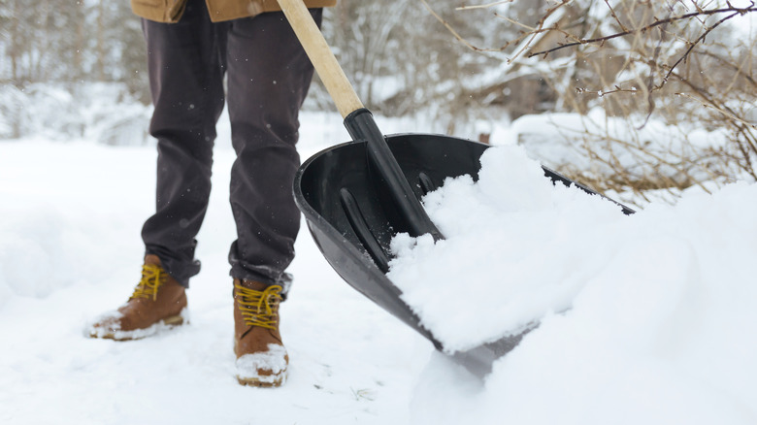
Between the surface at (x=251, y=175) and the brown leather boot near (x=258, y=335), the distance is 0.35 m.
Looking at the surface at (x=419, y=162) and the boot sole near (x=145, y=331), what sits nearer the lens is the surface at (x=419, y=162).
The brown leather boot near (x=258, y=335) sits 1.39 m from the camera.
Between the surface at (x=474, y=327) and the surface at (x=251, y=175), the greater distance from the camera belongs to the surface at (x=251, y=175).
